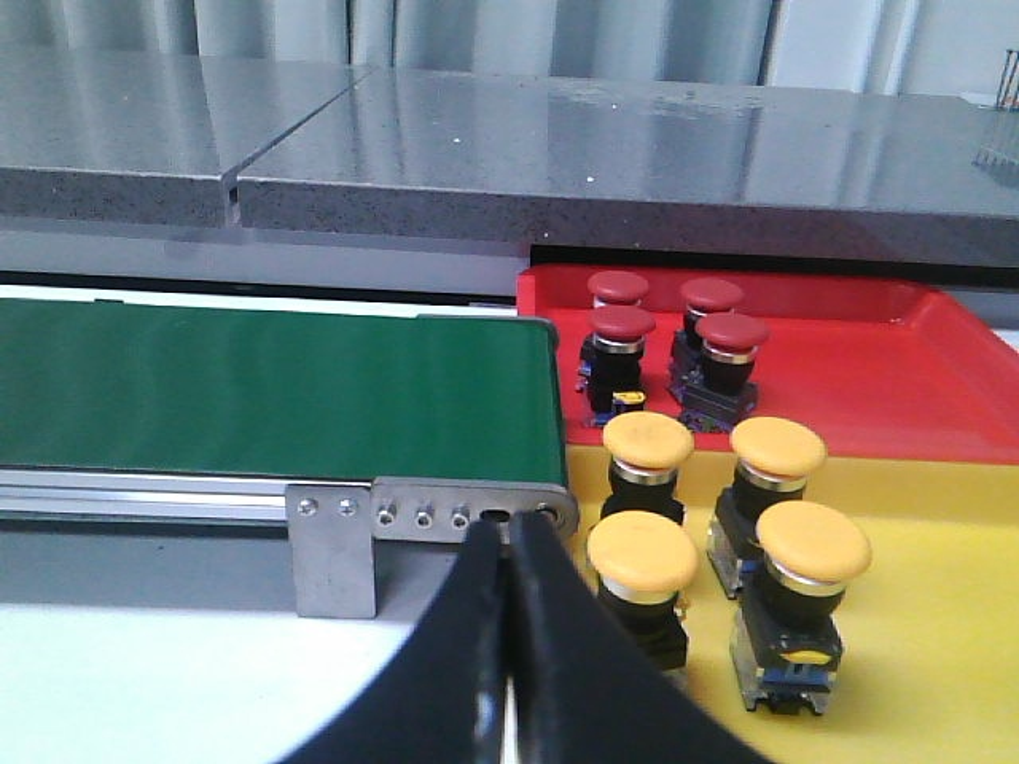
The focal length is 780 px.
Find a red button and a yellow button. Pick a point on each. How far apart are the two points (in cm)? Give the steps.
Red button: at (613, 322), depth ≈ 42.7 cm
Yellow button: at (642, 438), depth ≈ 32.6 cm
Offset in the image plane ≈ 5.4 cm
Depth offset = 42.7 - 32.6 = 10.1 cm
Distance = √(offset in the image plane² + depth offset²) = √(5.4² + 10.1²) = 11.5 cm
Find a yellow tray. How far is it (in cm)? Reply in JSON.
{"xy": [929, 621], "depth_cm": 34.4}
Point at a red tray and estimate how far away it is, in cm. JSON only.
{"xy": [882, 365], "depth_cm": 55.8}
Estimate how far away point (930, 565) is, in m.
0.375
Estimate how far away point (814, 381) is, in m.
0.533
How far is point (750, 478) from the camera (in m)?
0.330
